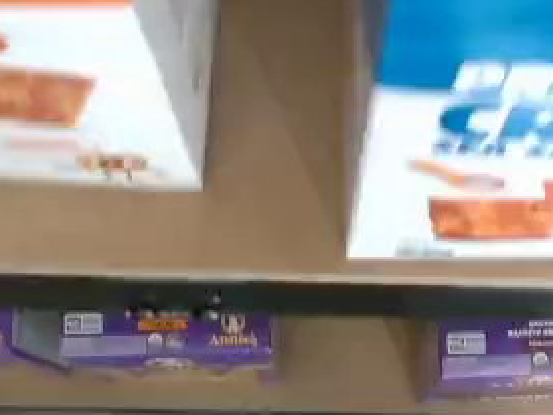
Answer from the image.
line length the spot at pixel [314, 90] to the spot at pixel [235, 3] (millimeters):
33
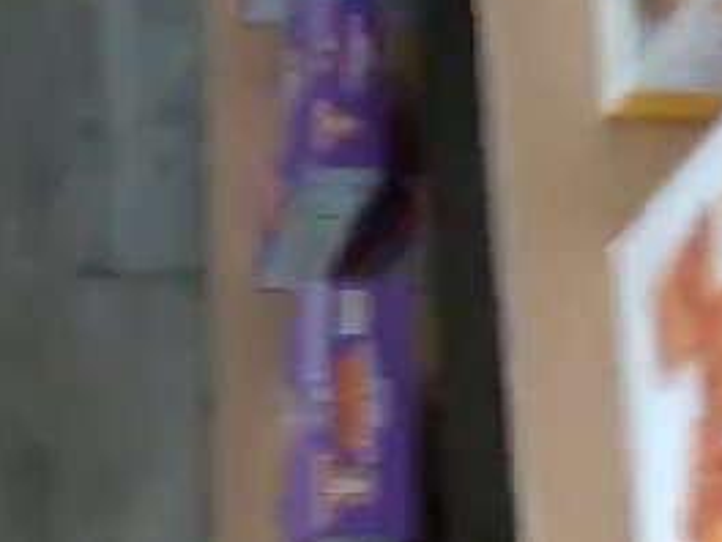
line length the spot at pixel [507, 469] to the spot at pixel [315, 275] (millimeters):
673
